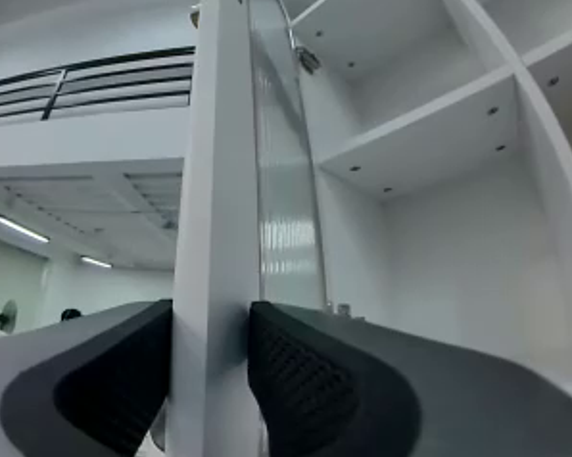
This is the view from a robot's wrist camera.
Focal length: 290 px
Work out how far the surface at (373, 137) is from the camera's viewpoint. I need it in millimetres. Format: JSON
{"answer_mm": 367}
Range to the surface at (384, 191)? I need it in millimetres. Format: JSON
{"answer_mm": 533}
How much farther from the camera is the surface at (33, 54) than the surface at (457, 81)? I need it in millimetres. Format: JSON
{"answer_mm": 1809}
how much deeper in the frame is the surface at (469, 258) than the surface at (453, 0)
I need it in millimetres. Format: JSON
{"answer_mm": 141}
